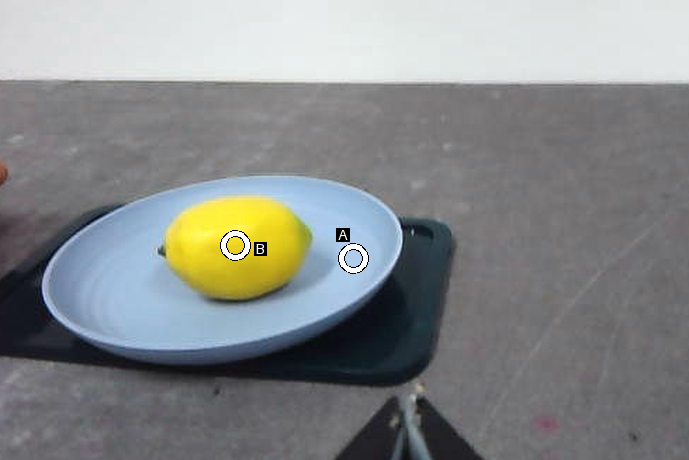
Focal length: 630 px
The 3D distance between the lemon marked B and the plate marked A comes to 81 millimeters.
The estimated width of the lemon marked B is 75 millimeters.
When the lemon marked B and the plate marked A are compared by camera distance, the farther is the plate.
